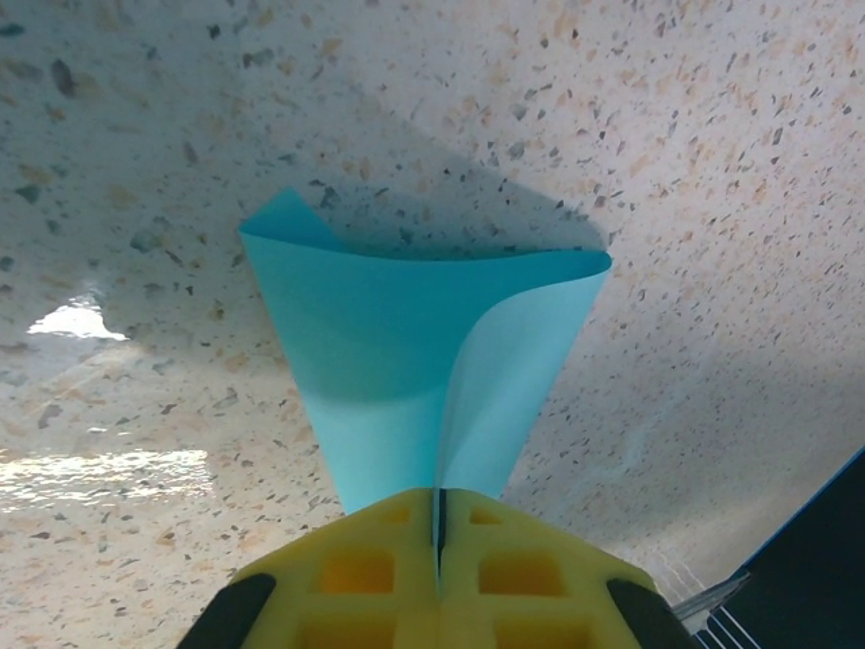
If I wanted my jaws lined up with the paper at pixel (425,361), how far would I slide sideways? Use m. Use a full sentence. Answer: Lining my fingers up with the paper at pixel (425,361) takes a sideways move of 0.003 m left.
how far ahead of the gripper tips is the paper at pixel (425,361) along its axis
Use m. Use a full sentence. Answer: Counting only the direction the gripper points, the paper at pixel (425,361) is ahead of the jaw tips by 0.032 m.
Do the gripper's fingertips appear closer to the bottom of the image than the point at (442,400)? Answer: Yes.
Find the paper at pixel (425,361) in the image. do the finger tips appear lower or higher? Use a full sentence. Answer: The finger tips are lower in the image.
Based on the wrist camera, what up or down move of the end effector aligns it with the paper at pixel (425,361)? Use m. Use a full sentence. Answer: In the gripper's frame, the paper at pixel (425,361)'s up/down displacement from the approach line is 0.013 m up.
